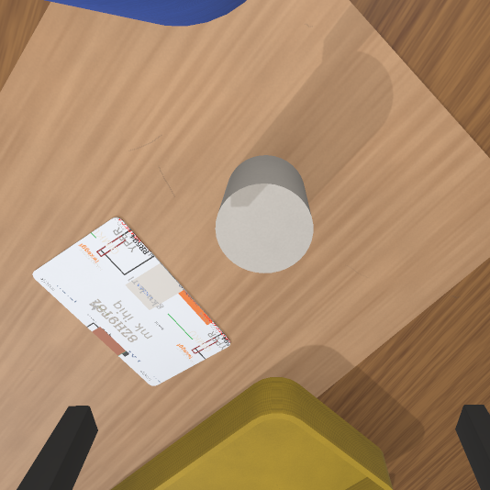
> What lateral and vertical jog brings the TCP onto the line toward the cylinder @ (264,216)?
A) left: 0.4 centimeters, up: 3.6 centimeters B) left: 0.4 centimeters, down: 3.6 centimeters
A
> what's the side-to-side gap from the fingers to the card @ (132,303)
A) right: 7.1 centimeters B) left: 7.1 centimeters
B
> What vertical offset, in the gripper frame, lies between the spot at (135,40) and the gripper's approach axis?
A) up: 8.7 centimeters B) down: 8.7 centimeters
A
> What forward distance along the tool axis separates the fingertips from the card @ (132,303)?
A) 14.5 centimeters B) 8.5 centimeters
B
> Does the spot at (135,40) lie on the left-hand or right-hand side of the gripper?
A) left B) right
A
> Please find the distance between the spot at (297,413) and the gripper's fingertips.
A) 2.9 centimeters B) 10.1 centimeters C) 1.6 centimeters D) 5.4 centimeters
B
